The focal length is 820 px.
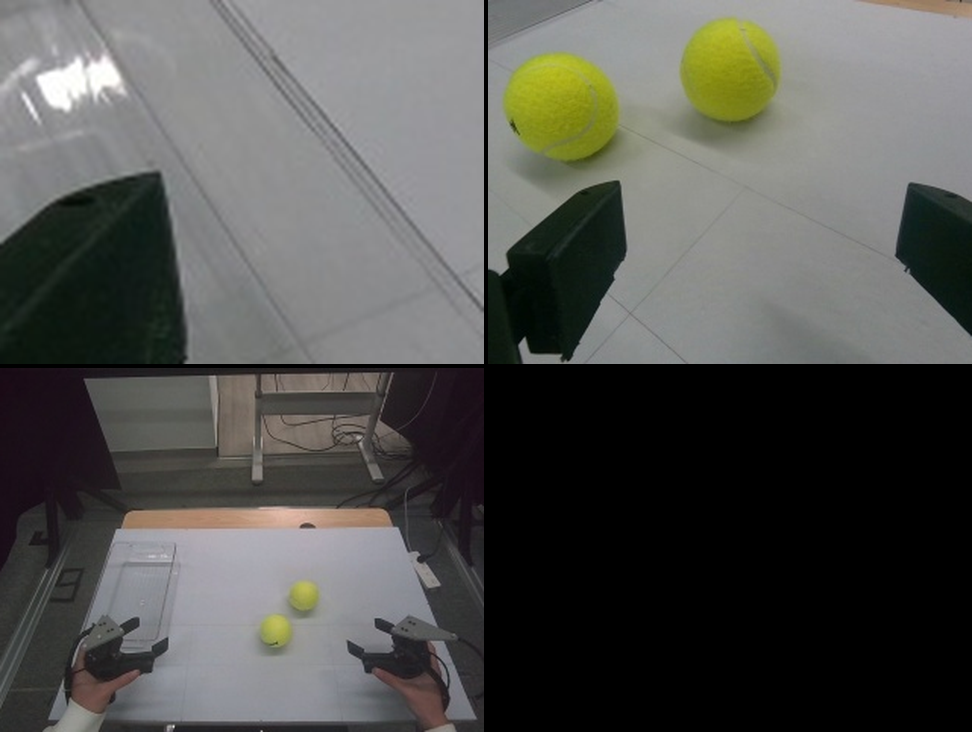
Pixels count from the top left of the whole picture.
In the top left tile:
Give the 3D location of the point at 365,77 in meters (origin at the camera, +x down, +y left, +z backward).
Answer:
(-0.035, -0.042, -0.278)

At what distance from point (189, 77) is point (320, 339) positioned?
113 millimetres

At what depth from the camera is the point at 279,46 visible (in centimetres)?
29.3

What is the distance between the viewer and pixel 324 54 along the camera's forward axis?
288 millimetres

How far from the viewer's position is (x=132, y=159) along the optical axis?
254 mm

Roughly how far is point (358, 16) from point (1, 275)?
0.793 ft

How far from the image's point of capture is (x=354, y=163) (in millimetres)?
135

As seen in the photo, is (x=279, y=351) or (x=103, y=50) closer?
(x=279, y=351)

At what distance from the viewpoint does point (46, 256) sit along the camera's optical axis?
85 millimetres

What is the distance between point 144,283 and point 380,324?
0.386 feet

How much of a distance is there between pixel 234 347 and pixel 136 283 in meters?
0.109

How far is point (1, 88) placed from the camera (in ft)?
0.921

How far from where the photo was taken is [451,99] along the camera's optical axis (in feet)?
0.878

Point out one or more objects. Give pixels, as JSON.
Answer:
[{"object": "clear plastic container", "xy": [234, 215]}]

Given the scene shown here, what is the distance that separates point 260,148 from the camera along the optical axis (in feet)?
0.831

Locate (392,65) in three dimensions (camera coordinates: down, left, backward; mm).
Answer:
(-40, -51, -282)
